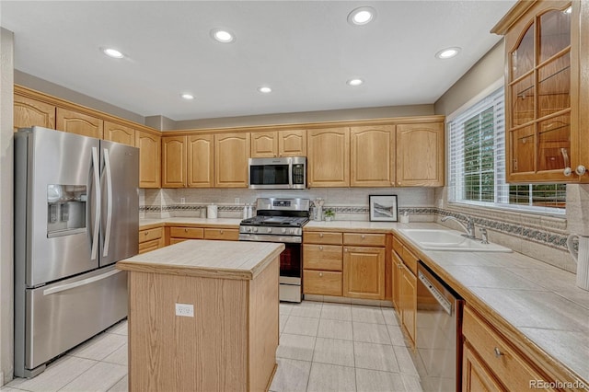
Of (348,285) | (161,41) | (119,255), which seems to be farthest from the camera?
(348,285)

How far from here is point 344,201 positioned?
360cm

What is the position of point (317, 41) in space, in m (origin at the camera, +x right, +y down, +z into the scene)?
(0.17, -1.16, 1.93)

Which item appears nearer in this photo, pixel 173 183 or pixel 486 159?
pixel 486 159

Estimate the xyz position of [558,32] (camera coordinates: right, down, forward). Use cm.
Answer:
(109, -67, 106)

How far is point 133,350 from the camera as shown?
1.36m

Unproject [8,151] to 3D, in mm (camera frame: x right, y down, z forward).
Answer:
(-1995, -312, 1787)

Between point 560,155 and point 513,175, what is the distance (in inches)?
10.3

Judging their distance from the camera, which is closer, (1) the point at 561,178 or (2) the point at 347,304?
(1) the point at 561,178

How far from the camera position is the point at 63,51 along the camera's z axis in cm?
208

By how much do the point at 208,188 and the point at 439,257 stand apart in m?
3.28

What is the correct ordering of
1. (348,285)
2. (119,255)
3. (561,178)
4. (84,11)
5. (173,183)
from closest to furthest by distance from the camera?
(561,178) < (84,11) < (119,255) < (348,285) < (173,183)

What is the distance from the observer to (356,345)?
2201mm

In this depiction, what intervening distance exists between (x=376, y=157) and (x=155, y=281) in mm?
2749

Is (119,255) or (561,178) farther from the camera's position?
(119,255)

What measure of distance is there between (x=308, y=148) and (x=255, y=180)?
2.79 ft

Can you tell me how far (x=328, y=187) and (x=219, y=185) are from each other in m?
1.56

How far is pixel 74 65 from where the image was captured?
2301mm

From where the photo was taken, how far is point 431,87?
282 centimetres

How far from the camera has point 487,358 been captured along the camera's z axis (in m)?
0.95

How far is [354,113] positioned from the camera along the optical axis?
351 cm

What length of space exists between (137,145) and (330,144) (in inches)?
100

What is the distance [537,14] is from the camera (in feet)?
3.78
